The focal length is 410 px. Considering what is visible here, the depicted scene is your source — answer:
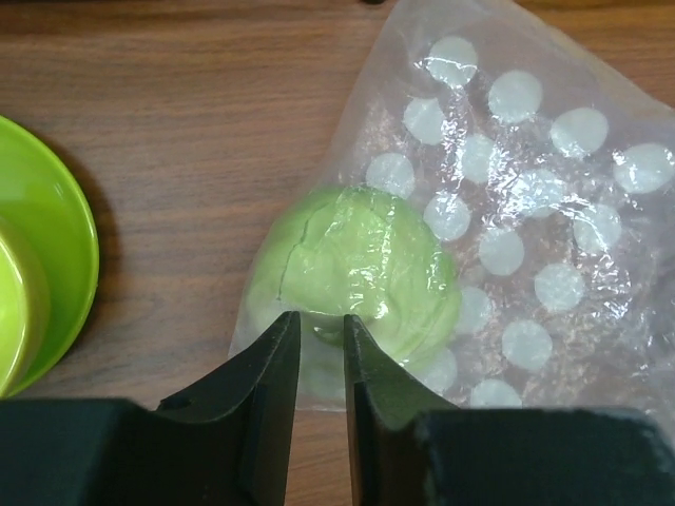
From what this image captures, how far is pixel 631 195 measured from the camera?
266mm

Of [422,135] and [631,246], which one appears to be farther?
[631,246]

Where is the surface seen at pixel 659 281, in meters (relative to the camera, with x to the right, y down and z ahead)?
(0.211, 0.017, 0.272)

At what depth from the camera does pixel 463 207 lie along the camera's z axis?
0.809 feet

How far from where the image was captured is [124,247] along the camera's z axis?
0.218 meters

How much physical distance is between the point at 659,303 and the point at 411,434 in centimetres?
31.6

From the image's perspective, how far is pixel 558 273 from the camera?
0.260 m

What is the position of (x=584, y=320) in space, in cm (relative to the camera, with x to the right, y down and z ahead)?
(15.8, 4.2, 26.8)

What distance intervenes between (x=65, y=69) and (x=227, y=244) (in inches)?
4.80

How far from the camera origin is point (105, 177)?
0.707ft

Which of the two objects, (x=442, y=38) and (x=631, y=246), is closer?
(x=442, y=38)

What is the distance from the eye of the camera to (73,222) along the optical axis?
20.1 centimetres

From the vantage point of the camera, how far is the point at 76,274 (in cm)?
20.2

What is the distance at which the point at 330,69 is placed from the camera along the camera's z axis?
23.4 centimetres

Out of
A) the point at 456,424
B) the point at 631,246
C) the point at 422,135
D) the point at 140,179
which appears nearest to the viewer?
the point at 456,424

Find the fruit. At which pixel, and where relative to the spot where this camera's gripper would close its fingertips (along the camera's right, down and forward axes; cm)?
(364, 269), offset (1.6, -1.9, 2.1)

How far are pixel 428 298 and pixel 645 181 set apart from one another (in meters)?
0.197
